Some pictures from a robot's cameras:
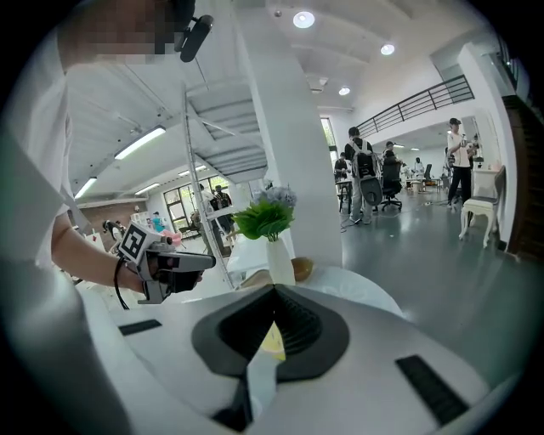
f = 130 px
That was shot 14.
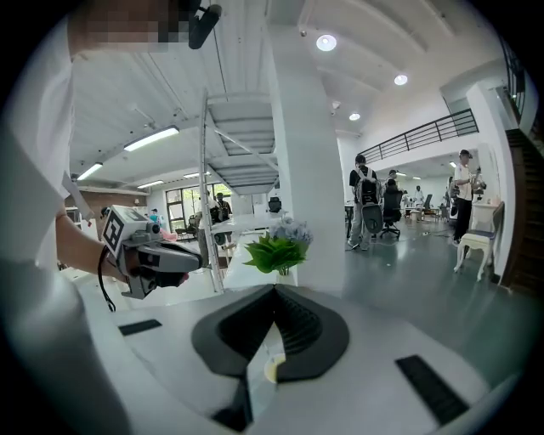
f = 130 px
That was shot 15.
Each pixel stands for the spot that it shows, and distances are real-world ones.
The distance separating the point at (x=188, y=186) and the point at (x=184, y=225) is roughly 1.53 metres.
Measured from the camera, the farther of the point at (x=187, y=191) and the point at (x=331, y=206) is the point at (x=187, y=191).
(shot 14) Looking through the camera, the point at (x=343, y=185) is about 3.02 metres away.
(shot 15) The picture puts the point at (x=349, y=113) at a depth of 3.67 metres.
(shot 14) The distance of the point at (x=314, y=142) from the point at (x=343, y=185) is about 3.07 metres.
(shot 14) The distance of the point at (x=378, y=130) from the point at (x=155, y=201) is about 9.41 metres.
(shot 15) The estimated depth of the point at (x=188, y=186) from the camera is 4.36 metres.
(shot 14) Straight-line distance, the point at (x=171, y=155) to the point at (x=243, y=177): 2.72 metres.
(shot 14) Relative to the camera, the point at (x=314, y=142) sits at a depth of 0.48 metres.
